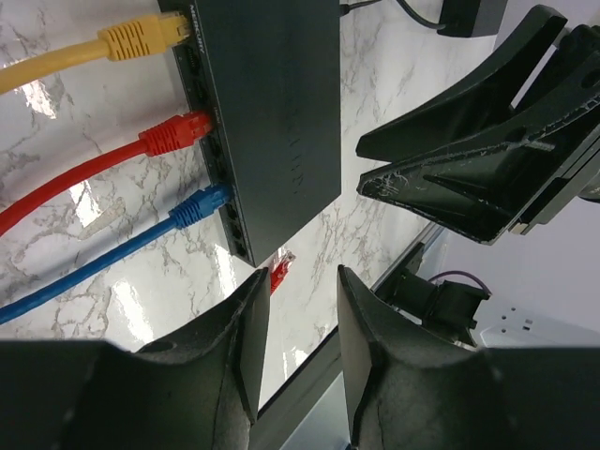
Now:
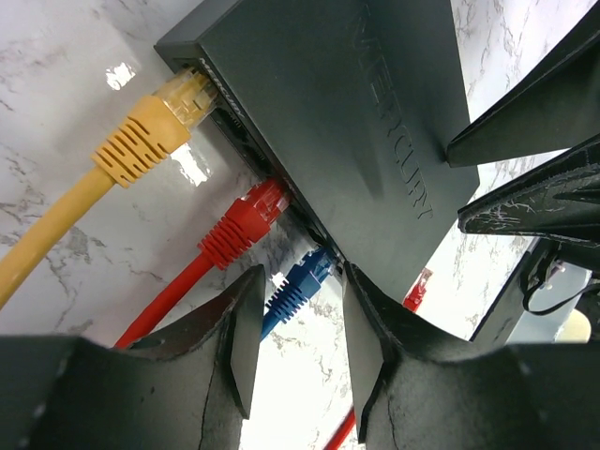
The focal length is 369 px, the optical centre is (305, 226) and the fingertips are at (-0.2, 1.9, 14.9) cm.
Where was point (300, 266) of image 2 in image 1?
[203, 191]
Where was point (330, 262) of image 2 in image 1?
[225, 196]
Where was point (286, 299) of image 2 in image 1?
[187, 209]
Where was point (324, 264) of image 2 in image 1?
[220, 196]
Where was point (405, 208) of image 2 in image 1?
[286, 180]
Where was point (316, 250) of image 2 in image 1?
[216, 185]
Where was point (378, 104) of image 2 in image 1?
[283, 93]
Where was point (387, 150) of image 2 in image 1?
[283, 128]
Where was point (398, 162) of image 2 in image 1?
[289, 141]
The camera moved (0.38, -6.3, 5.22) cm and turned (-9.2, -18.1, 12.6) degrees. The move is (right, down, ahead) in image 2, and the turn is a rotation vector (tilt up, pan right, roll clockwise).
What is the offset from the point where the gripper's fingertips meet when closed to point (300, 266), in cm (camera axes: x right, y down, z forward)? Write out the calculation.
In image 1: (203, 191)
Lens distortion: small
Corrected for the turn = (203, 191) rotated by (9.2, 18.1, -12.6) degrees = (309, 143)
Parallax in y = 143 - 266 = -123 px
Pixels from centre = 143 - 226 = -83 px
Depth = (focal length × move down - pixels from centre × move ahead) / parallax = (369 × (-6.3) - (-83) × 5.22) / (-123) = (-2324.7 - (-433.26)) / (-123) = -1891.44 / (-123) = 15.4 cm
Right of the camera = (x - centre x) × depth / focal length = (300 - 305) × 15.4 / 369 = -0.2 cm
Down from the camera = (y - centre y) × depth / focal length = (266 - 226) × 15.4 / 369 = 1.7 cm
Offset = (right, down, depth) - fingertips = (-0.2, 1.7, 15.4) - (-0.2, 1.9, 14.9) = (0.0, -0.2, 0.5) cm
Would the fingertips close on that exact spot? yes
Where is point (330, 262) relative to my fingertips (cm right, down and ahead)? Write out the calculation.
In image 1: (225, 196)
Lens distortion: small
Corrected for the turn = (225, 196) rotated by (9.2, 18.1, -12.6) degrees = (331, 142)
Parallax in y = 142 - 262 = -120 px
Pixels from centre = 142 - 226 = -84 px
Depth = (focal length × move down - pixels from centre × move ahead) / parallax = (369 × (-6.3) - (-84) × 5.22) / (-120) = (-2324.7 - (-438.48)) / (-120) = -1886.22 / (-120) = 15.7 cm
Right of the camera = (x - centre x) × depth / focal length = (330 - 305) × 15.7 / 369 = 1.1 cm
Down from the camera = (y - centre y) × depth / focal length = (262 - 226) × 15.7 / 369 = 1.5 cm
Offset = (right, down, depth) - fingertips = (1.1, 1.5, 15.7) - (-0.2, 1.9, 14.9) = (1.3, -0.4, 0.8) cm
Would the fingertips close on that exact spot? maybe
